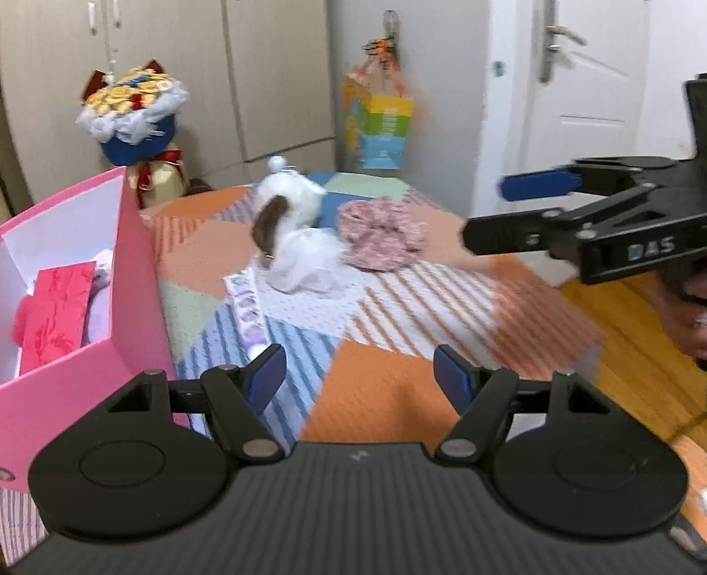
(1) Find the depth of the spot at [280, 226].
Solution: The spot at [280, 226] sits about 30.1 centimetres away.
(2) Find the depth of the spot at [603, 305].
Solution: The spot at [603, 305] sits about 114.5 centimetres away.
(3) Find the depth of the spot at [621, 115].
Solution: The spot at [621, 115] sits about 77.6 centimetres away.
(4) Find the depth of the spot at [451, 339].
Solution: The spot at [451, 339] sits about 26.0 centimetres away.
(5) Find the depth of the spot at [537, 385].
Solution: The spot at [537, 385] sits about 8.9 centimetres away.
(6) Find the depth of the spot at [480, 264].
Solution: The spot at [480, 264] sits about 33.2 centimetres away.
